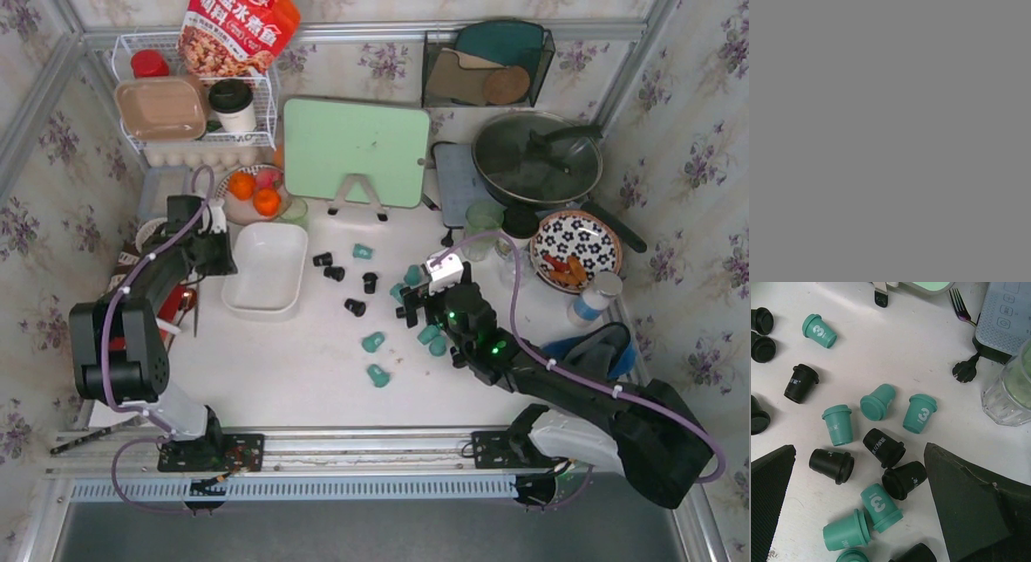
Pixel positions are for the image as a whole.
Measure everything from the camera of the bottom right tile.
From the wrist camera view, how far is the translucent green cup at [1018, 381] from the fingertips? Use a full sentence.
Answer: The straight-line distance between the gripper tips and the translucent green cup at [1018, 381] is 8.1 inches.
